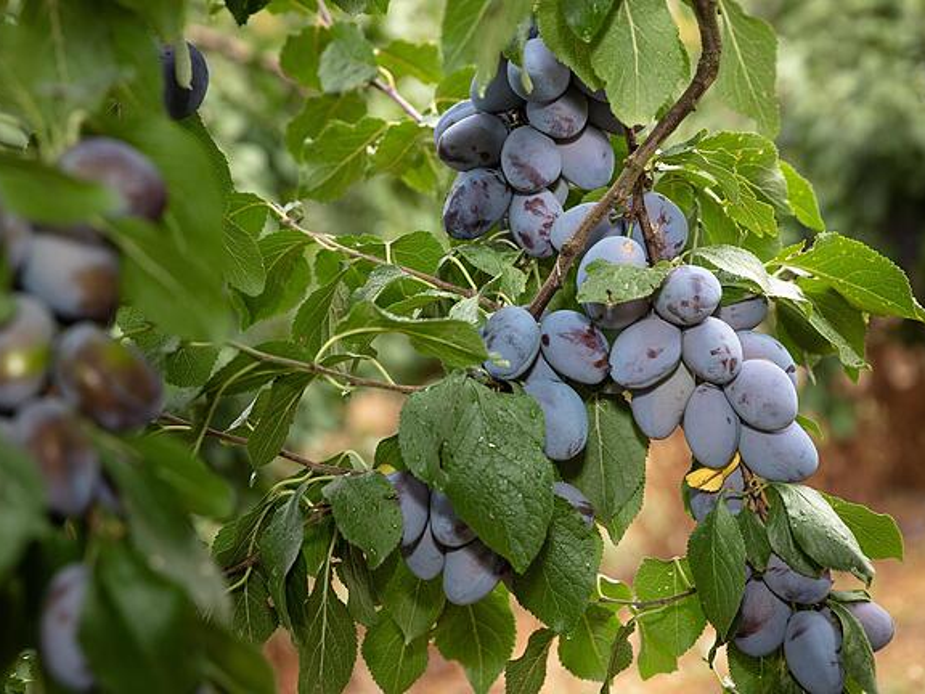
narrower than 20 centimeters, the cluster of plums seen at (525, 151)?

yes

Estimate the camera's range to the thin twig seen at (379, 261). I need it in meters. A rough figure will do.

About 1.00 meters.

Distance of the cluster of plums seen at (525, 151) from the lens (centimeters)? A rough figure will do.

The camera is 94 centimeters from the cluster of plums seen at (525, 151).

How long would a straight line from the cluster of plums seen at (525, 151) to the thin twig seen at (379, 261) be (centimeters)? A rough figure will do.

I get 11 centimeters.

